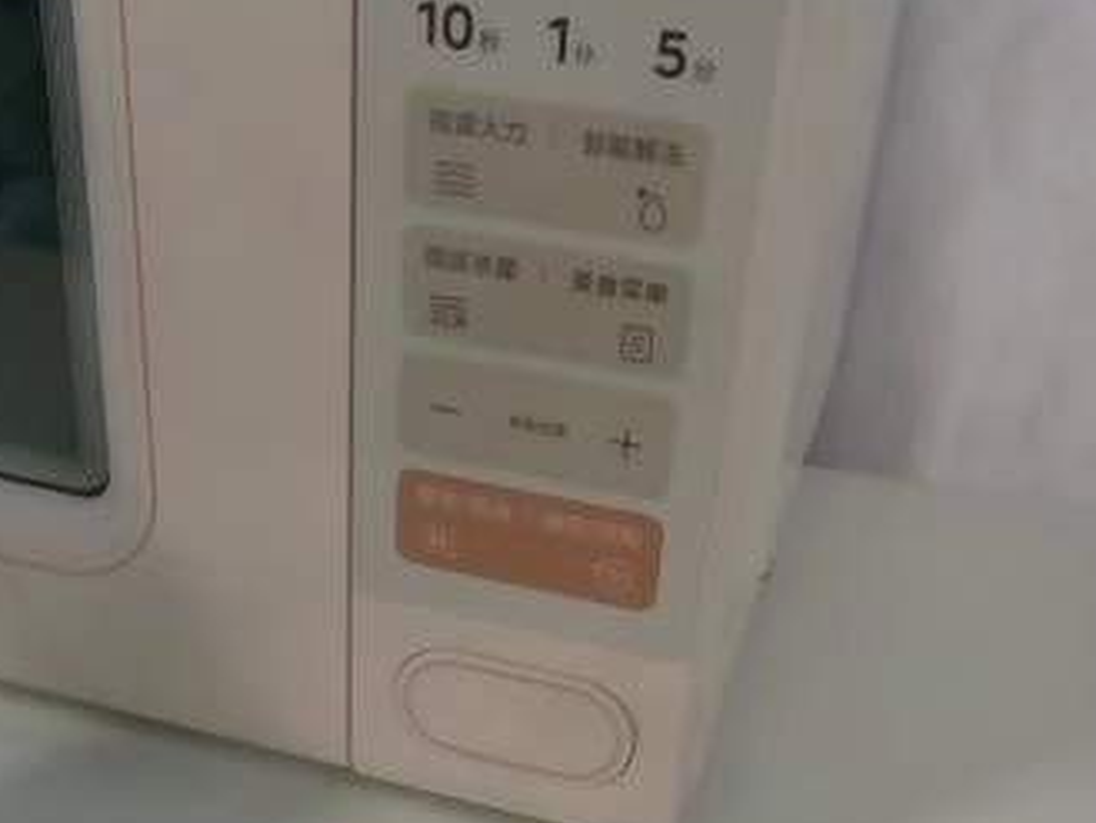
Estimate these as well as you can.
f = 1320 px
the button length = 5.5 cm.
